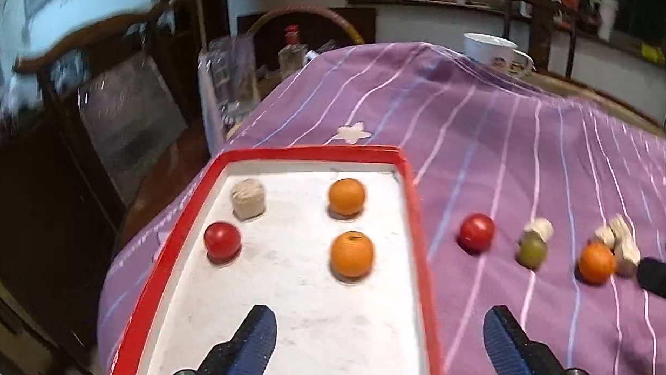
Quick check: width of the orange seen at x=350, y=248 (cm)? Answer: 3.2
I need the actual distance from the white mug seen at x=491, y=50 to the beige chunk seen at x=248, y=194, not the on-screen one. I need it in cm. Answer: 49.5
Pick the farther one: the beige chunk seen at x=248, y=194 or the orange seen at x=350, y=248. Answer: beige chunk
